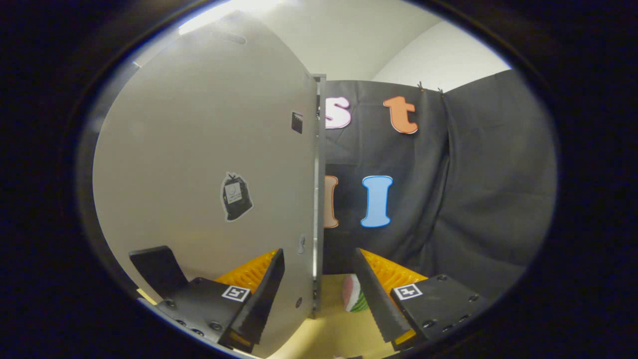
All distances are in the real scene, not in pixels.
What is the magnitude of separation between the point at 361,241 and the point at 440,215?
48.9 centimetres

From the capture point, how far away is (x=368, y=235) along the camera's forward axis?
815 mm

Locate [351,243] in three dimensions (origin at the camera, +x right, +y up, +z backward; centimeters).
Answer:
(15.0, -35.4, -82.7)

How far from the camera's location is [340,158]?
0.802 m

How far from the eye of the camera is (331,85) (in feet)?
2.577

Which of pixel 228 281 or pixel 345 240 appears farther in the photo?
pixel 345 240

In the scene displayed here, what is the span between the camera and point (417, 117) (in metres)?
0.724

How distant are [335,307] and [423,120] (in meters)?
1.152

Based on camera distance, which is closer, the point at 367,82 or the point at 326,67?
the point at 367,82

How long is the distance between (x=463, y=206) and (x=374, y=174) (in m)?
0.529

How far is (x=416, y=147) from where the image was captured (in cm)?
74.3

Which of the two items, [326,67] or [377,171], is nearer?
[377,171]

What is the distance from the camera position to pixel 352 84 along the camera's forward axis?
2.533ft

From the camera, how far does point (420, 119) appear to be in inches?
28.31

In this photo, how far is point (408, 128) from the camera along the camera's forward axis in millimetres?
740

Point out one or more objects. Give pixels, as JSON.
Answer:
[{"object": "shoe cabinet door", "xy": [210, 164]}, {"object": "dark sticker", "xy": [236, 196]}]

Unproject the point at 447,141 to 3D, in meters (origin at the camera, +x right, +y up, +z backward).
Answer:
(0.690, 0.286, -0.685)

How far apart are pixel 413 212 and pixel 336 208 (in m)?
0.415
